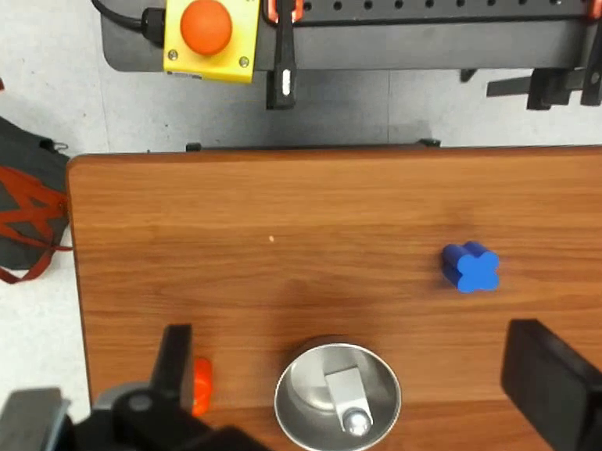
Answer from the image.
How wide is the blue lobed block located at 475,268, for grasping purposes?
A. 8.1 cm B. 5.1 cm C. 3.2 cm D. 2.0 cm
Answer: B
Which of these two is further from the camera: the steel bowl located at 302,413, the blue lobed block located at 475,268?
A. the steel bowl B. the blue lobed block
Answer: A
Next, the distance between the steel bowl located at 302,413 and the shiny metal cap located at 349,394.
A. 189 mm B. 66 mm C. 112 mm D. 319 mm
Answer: B
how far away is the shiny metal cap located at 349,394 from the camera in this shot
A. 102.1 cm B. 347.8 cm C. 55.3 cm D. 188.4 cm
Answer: C
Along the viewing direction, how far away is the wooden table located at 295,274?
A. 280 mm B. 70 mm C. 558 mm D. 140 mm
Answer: C
